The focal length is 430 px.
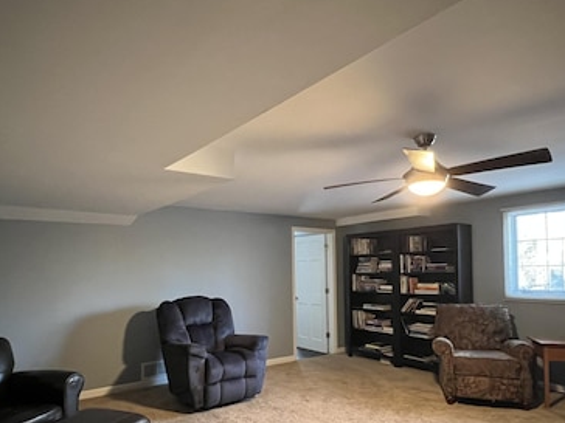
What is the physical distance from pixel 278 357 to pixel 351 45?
17.1 feet

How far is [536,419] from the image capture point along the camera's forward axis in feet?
12.0

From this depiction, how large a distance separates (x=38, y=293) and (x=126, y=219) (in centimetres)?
121

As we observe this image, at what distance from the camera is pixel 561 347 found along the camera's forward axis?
4043 millimetres

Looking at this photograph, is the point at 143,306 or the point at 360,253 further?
the point at 360,253

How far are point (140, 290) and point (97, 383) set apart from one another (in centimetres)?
111

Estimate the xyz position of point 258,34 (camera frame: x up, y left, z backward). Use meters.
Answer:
(0.50, 0.08, -1.30)

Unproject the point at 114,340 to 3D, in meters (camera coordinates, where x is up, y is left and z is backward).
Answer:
(-1.45, 1.89, -4.52)

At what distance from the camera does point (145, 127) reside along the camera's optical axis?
203 cm

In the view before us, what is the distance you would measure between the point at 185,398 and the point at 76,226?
2164mm

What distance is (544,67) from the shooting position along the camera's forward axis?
2.03m

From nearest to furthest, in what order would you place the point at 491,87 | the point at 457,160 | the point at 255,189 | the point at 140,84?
1. the point at 140,84
2. the point at 491,87
3. the point at 457,160
4. the point at 255,189

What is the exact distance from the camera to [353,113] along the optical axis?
2488mm

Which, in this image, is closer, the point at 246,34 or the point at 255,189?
the point at 246,34

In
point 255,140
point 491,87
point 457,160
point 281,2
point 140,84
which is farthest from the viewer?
point 457,160

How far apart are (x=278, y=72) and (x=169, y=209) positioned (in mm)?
3928

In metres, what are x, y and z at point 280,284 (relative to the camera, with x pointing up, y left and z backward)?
(-1.08, 0.05, -6.10)

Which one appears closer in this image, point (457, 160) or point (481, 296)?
point (457, 160)

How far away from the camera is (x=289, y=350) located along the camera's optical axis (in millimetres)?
6031

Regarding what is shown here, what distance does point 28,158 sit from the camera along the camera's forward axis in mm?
2474

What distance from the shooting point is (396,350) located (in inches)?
222

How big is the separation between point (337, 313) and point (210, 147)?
14.3ft

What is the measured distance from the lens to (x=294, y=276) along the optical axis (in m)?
6.27
